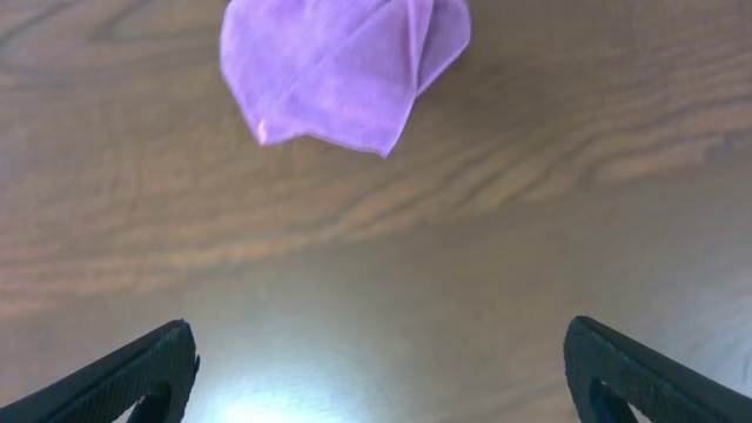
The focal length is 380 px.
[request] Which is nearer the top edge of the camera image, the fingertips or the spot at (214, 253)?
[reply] The spot at (214, 253).
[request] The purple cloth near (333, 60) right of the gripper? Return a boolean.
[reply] False
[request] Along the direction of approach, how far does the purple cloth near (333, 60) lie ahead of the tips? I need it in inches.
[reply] About 10.6 inches.
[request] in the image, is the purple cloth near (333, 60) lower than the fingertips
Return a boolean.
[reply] False.
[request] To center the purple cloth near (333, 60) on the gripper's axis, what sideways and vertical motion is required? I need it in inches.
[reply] Left: 1.4 inches / up: 2.1 inches.
